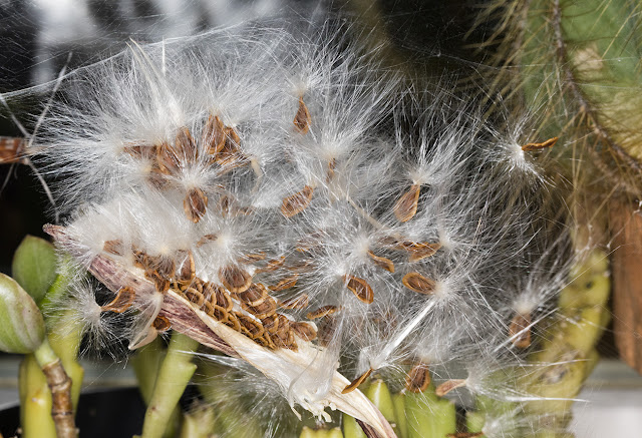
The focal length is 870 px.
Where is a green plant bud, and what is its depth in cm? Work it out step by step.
Position in the image: (34, 266)
Opposite edges: (33, 236), (37, 303)
Span in pixels = √((37 - 33)² + (303 - 236)²) = 67 px
True span ≈ 1.2 cm
Distance = focal length × true span / span in pixels = 870 × 1.2 / 67 = 15.6 cm
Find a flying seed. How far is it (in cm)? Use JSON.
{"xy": [418, 249], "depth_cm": 15.2}
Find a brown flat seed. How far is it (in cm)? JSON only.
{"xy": [214, 134], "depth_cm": 14.8}
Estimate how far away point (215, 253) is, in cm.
14.9
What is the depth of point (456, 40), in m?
0.16
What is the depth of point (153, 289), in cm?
14.3
